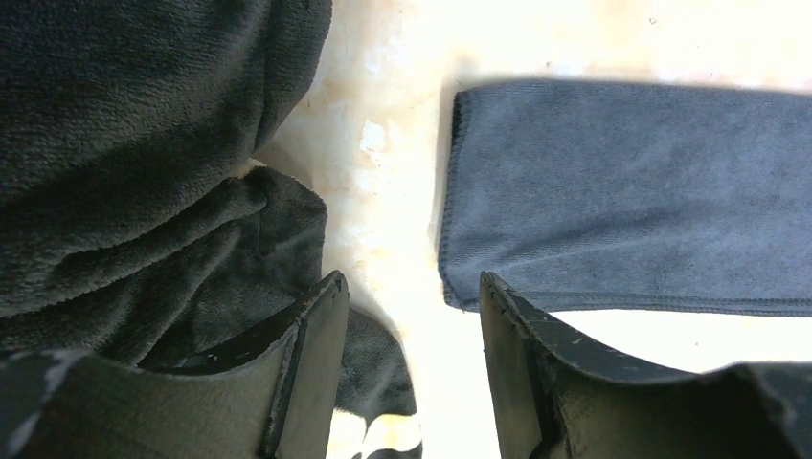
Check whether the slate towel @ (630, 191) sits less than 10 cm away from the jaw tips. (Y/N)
N.
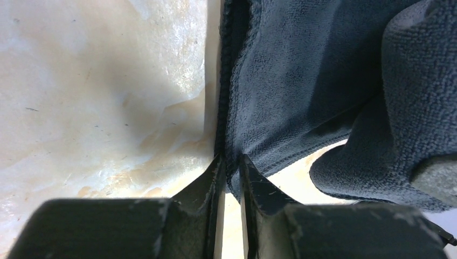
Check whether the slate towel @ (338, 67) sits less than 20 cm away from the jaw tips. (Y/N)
Y.
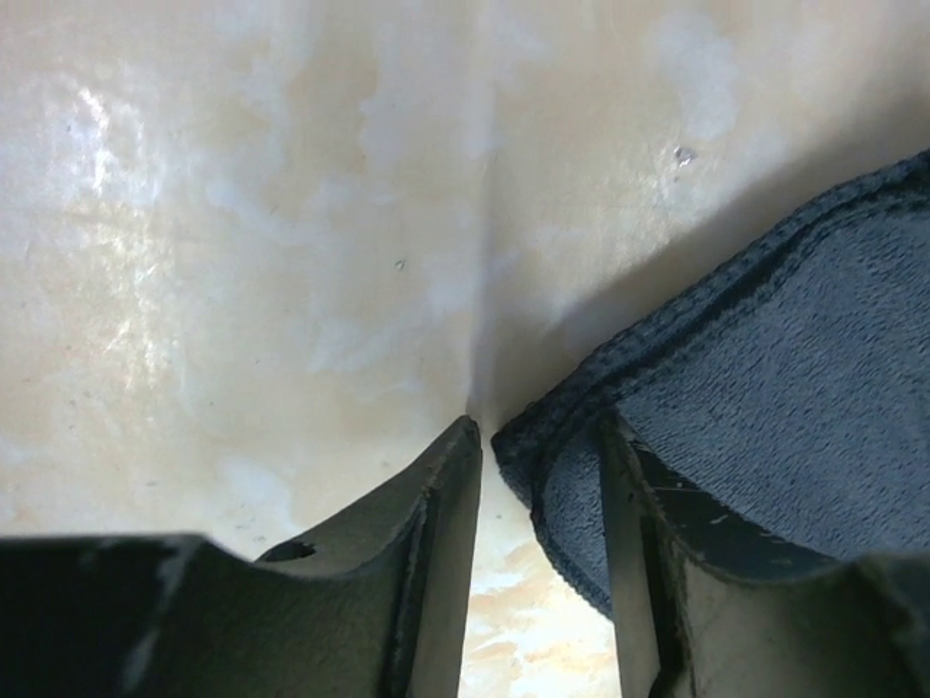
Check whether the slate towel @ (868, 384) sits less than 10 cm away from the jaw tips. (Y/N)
Y.
